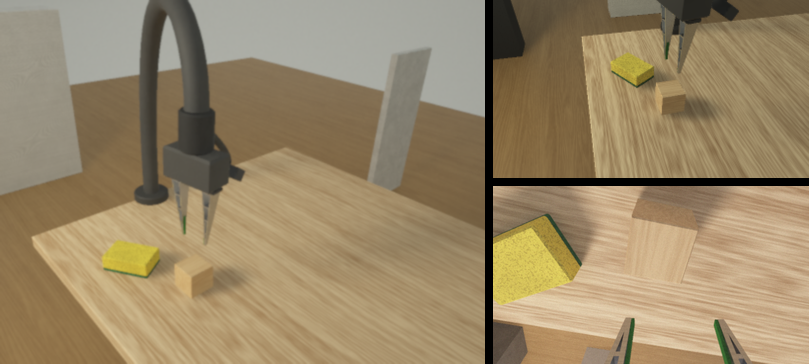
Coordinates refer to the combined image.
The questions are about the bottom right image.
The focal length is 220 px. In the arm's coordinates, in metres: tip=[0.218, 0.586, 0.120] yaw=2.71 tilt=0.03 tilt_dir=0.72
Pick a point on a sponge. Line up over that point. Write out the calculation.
Sponge: pixel (524, 261)
Going straight down, the gripper lands at: (670, 262)
Gap right in the image ~ -0.137 m
Gap up in the image ~ -0.013 m
Image right, in the arm's axes = (cos(yaw), sin(yaw)) = (cos(2.71), sin(2.71)) = (-0.908, 0.418)
Image up, in the arm's axes = (-sin(yaw), cos(yaw)) = (-0.418, -0.908)
Move = gap right * image right + gap up * image up = -0.137 * (-0.908, 0.418) + (-0.013) * (-0.418, -0.908) = (0.130, -0.045) m
New position = tip + move = (0.218, 0.586) + (0.130, -0.045) = (0.348, 0.541) m
Length of the move = sqrt(0.130**2 + (-0.045)**2) = 0.138 m
Already lined up (within 0.02 m)? 0.138 >= 0.02, so no
